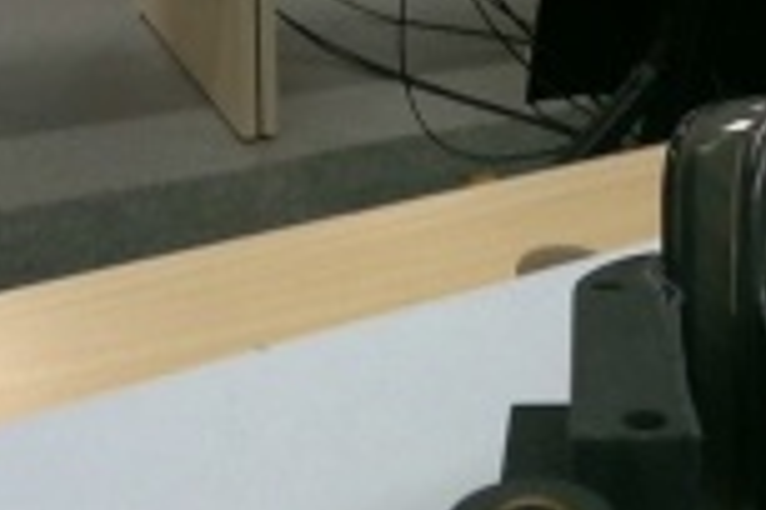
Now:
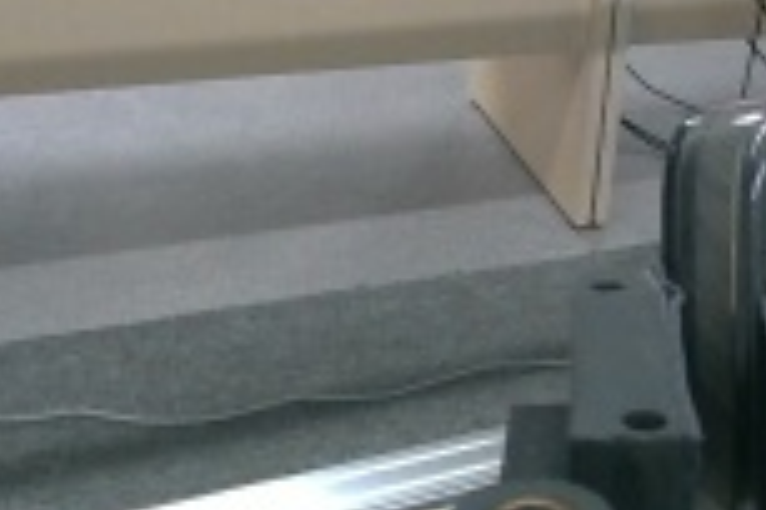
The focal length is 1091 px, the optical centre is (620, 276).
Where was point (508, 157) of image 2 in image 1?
[174, 70]
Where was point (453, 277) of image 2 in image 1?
[101, 197]
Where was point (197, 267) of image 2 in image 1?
out of view
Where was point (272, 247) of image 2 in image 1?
out of view
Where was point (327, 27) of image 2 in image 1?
out of view
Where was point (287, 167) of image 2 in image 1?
out of view
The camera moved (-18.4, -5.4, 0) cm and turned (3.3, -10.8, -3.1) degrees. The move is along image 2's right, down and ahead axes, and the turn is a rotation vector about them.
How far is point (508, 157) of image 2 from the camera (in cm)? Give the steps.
Match in image 1: (174, 70)
Lens distortion: small
With the camera's turn undone = (174, 70) rotated by (-3.3, 10.8, 3.1) degrees = (411, 127)
Parallax in x = 411 - 508 = -97 px
Pixels from centre = 411 - 620 = -209 px
Depth = (focal length * move right - pixels from centre * move ahead) / parallax = (1091 * (-18.4) - (-209) * 0) / (-97) = (-20074.4 - 0) / (-97) = -20074.4 / (-97) = 207.0 cm
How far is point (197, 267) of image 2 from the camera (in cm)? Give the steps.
Match in image 1: out of view, so can't triangulate
Depth: about 166.8 cm
